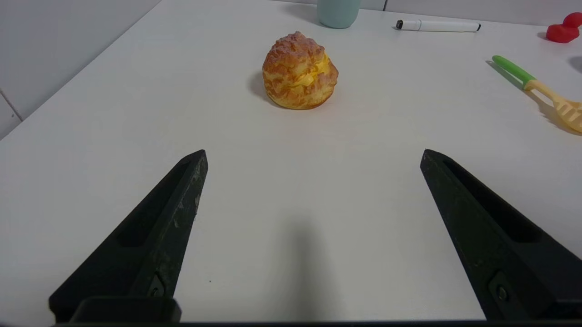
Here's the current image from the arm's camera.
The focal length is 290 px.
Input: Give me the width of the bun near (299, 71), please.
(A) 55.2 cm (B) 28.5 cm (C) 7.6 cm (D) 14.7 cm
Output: C
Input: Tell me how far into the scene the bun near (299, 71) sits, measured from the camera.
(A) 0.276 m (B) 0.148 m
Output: A
